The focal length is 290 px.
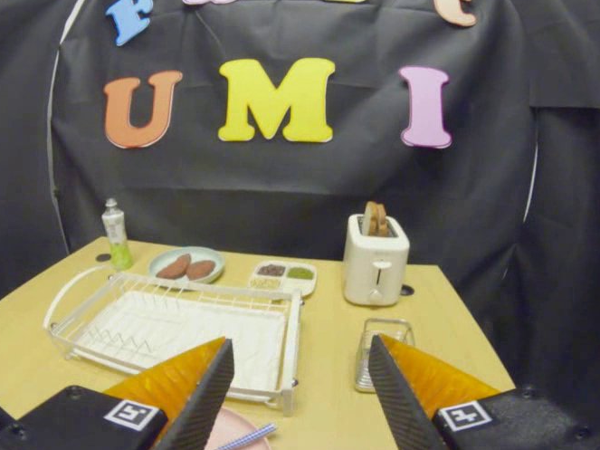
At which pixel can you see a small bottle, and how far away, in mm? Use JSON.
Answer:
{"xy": [114, 234], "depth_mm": 649}

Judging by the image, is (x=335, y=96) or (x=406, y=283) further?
(x=335, y=96)

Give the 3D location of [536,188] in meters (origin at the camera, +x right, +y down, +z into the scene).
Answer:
(0.810, -0.148, 0.748)

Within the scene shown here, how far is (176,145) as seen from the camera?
32.96 inches

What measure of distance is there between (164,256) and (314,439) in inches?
26.12

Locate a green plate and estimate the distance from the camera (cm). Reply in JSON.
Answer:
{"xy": [185, 263], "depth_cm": 71.9}

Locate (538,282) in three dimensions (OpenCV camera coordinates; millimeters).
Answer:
(774, 210, 692)

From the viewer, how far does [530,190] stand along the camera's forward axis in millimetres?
795

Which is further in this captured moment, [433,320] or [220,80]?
[220,80]

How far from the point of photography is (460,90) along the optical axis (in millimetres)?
734

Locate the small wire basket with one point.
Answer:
(362, 375)

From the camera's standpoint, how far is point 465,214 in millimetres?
844

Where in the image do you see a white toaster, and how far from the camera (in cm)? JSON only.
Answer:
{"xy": [376, 261], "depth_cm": 56.2}

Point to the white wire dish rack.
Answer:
(171, 325)

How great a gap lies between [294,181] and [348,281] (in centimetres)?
39.9

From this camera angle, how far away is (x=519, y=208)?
0.816 meters

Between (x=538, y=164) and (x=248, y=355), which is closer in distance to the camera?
(x=248, y=355)

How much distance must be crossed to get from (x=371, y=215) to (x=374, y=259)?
0.421 feet

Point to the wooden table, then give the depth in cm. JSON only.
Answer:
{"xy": [334, 438], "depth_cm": 26.9}

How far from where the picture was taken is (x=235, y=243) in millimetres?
916

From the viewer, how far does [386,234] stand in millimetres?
621

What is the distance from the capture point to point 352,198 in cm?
85.8

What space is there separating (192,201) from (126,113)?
0.445 m
